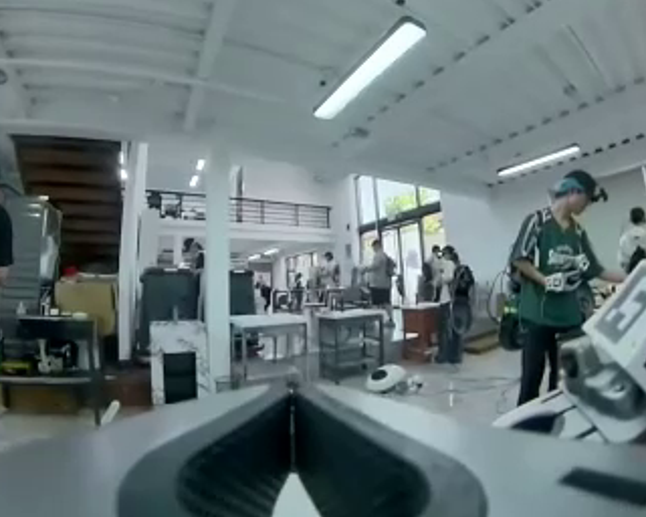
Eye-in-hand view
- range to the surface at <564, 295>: 150.5 centimeters
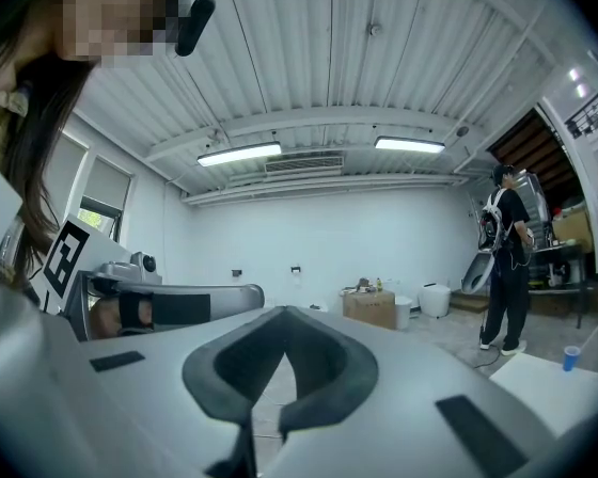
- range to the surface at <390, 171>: 299.3 centimeters
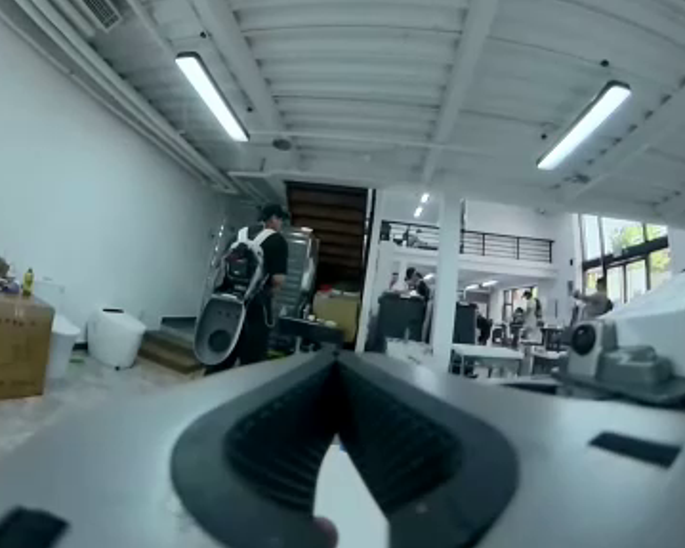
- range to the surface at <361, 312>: 356.1 centimeters
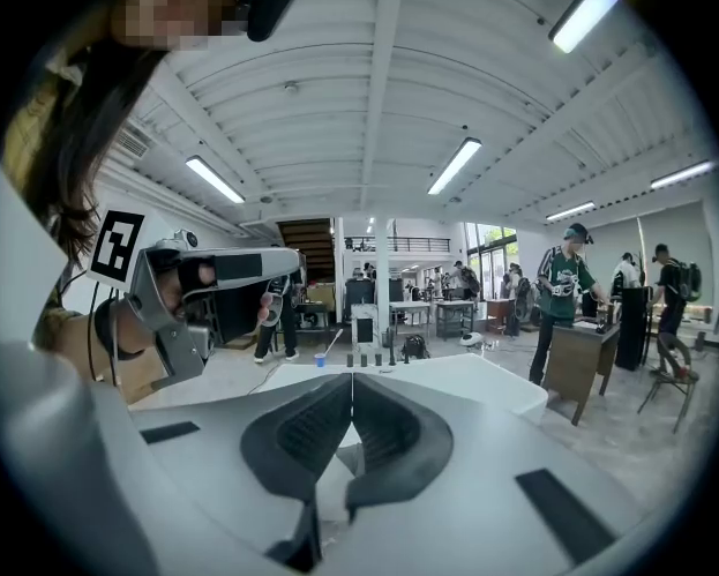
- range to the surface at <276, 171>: 214.0 centimeters
